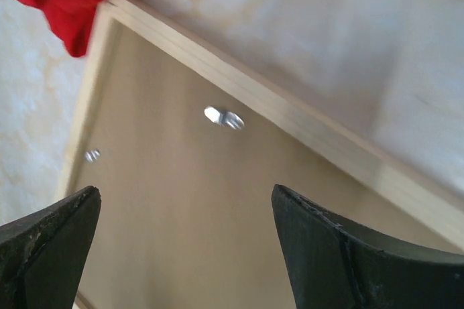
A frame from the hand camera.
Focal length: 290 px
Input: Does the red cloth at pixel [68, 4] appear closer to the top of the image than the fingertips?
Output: yes
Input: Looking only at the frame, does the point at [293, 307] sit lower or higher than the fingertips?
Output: lower
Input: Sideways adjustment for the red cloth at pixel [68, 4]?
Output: 8.1 cm to the left
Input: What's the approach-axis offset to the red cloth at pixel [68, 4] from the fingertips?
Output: 12.2 cm
